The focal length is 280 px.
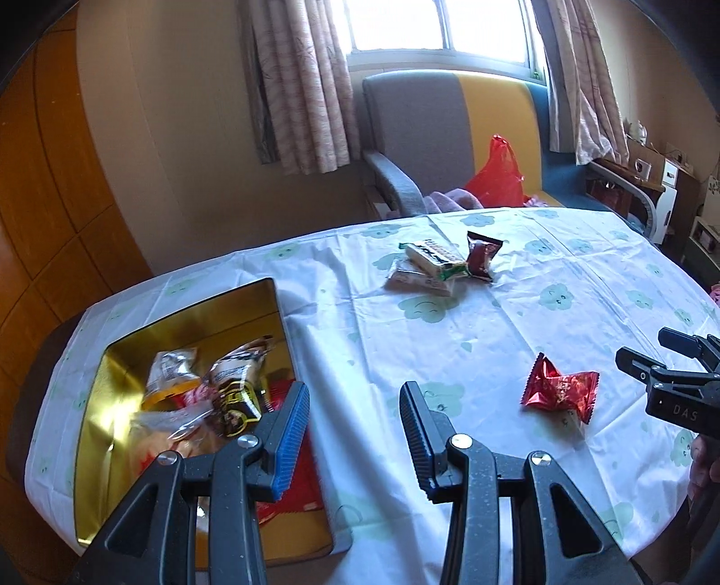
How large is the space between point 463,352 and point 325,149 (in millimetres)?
924

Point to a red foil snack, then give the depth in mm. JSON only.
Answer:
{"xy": [560, 389], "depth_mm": 184}

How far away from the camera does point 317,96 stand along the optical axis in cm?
75.6

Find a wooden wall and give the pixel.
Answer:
[45, 202]

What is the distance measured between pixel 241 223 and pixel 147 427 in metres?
1.373

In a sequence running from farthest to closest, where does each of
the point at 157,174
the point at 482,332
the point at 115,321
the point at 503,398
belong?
the point at 157,174
the point at 115,321
the point at 482,332
the point at 503,398

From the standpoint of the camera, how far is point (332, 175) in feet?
4.059

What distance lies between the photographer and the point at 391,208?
101.9 cm

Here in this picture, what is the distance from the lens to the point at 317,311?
1.066 ft

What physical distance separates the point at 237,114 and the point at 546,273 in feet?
4.439

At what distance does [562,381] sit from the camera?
18.8cm

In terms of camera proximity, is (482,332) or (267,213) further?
(267,213)

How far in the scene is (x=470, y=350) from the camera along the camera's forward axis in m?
0.262

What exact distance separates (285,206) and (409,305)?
47.93 inches

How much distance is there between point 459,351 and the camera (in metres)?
0.264

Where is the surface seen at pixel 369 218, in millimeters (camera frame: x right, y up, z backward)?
(78, 472, -1317)

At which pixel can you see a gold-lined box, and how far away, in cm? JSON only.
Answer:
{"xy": [189, 315], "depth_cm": 29.6}

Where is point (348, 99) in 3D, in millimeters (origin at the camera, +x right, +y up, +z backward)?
(-21, 855, -857)

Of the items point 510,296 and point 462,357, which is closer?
point 462,357

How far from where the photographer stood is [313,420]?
0.750 feet
